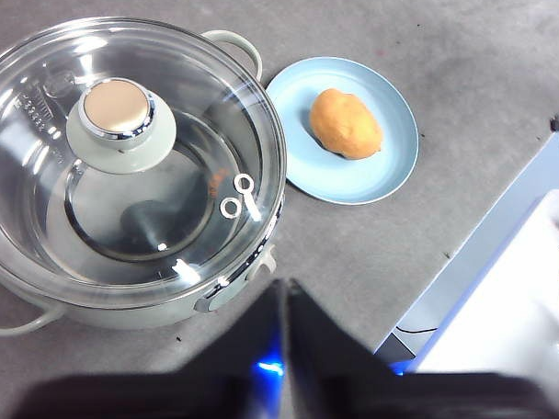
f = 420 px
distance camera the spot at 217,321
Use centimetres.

I'd estimate 42.0 centimetres.

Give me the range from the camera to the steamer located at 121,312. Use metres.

Depth: 0.289 metres.

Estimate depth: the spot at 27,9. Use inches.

Its depth is about 19.6 inches.

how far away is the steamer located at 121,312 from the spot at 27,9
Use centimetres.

Estimated: 41.8 centimetres.

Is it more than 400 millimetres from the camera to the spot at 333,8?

Yes

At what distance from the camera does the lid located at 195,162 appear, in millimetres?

Around 423 millimetres.

